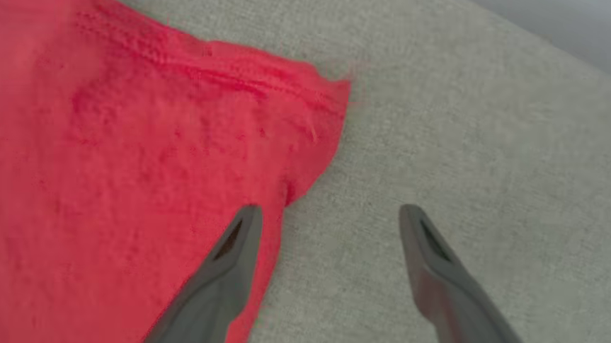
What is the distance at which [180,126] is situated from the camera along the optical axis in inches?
6.42

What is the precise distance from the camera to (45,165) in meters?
0.158

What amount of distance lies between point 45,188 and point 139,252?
4.9 cm

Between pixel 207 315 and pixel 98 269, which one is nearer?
pixel 207 315

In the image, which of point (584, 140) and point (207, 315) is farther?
point (584, 140)

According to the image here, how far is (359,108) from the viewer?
0.171 meters

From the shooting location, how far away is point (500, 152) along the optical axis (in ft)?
0.579

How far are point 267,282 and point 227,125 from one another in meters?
0.076

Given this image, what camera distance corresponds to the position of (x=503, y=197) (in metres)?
0.175

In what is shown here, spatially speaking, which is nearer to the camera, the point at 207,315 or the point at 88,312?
the point at 207,315

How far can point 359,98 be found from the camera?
171 mm

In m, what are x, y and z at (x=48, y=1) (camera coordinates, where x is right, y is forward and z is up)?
(-0.113, 0.158, 0.075)

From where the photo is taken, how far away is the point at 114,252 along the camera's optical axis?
158 millimetres

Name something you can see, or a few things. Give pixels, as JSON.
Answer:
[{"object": "pale wall", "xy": [580, 1]}]

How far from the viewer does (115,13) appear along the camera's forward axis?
161mm

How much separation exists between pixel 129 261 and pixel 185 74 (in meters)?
0.089

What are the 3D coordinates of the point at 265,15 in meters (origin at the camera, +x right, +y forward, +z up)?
(-0.019, 0.171, 0.075)

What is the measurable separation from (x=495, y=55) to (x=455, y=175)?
2.65 inches
